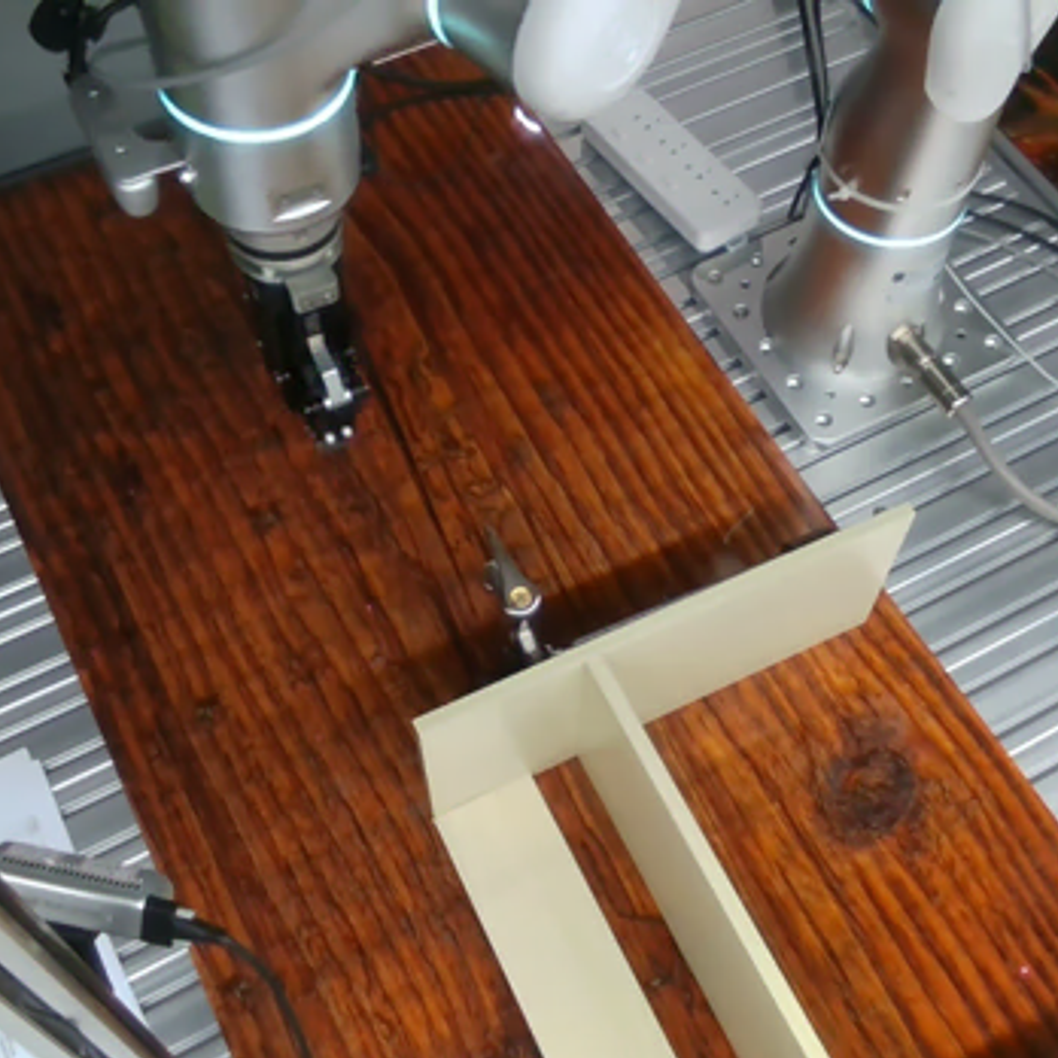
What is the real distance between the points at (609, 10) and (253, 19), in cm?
16.4
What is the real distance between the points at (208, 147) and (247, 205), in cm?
3.8
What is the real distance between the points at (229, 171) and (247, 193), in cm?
1.5
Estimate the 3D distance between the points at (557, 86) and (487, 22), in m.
0.044
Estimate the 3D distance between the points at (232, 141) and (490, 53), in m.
0.147
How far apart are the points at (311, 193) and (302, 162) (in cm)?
2.4
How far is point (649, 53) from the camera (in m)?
0.697
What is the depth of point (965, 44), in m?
0.920
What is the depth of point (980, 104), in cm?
99.4
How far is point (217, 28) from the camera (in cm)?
64.8
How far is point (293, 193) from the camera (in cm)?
74.7
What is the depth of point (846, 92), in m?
1.044
